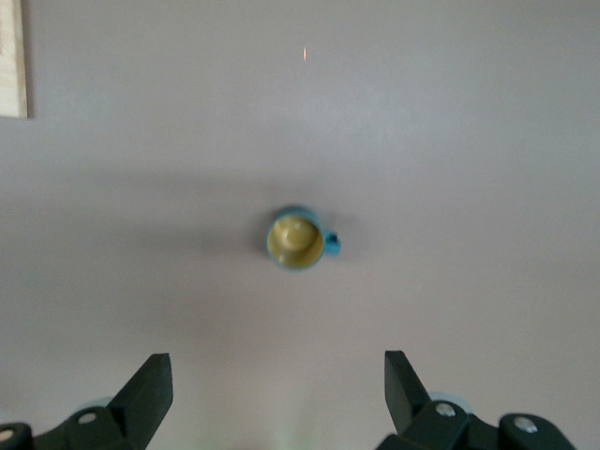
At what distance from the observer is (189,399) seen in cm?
65.9

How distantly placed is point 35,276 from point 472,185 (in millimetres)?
742

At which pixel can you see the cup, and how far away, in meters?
(297,239), 0.585 meters

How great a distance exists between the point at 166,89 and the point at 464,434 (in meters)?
0.578

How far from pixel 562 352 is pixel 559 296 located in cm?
10.8

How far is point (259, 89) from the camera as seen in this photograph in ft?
1.790

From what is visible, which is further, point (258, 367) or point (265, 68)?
point (258, 367)

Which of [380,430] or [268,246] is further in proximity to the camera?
[380,430]

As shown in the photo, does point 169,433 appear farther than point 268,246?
Yes

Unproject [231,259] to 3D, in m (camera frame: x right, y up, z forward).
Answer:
(-0.118, -0.054, 0.603)

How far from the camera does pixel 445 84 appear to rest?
0.542 m

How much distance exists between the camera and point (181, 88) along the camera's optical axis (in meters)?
0.546

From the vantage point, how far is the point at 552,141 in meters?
0.559

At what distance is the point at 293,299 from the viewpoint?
617 millimetres

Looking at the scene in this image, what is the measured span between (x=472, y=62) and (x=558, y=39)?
0.126m

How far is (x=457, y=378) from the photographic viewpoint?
2.125 ft

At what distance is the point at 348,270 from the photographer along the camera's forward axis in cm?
60.6

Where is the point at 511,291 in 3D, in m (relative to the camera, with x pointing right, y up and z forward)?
(0.355, -0.110, 0.612)
